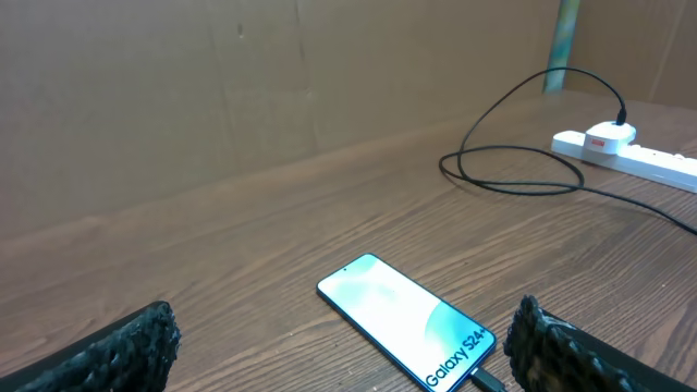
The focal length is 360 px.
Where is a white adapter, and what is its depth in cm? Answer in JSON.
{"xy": [601, 147], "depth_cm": 51.9}
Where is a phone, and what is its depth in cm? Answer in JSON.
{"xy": [437, 343], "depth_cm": 27.9}
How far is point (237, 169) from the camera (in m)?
0.618
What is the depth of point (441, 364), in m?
0.264
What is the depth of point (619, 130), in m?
0.513
